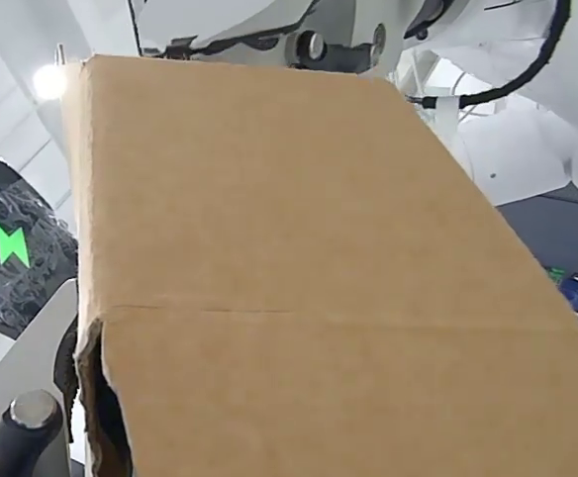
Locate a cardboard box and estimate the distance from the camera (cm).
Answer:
[311,401], 7.0 cm

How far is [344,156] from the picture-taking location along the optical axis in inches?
4.27

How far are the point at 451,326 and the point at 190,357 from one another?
0.149 ft

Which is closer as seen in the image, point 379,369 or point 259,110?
point 379,369

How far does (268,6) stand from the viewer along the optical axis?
13.8 cm

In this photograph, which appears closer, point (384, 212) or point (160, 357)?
point (160, 357)

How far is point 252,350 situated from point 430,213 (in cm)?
5.0

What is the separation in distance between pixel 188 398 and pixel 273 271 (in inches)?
1.10

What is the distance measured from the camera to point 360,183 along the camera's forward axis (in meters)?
0.105

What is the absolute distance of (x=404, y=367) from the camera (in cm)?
8.0

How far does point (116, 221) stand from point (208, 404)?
3.6cm

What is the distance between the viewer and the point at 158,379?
0.064 m

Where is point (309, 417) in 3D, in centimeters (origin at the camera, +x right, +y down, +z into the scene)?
(0.3, 2.6, 6.9)

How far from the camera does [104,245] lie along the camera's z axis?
7.5 centimetres

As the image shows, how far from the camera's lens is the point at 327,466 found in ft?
0.214

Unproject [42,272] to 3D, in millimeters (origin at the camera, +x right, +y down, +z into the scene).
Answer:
(-242, 33, 427)

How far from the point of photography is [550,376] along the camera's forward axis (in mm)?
88

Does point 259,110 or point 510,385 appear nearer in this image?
point 510,385
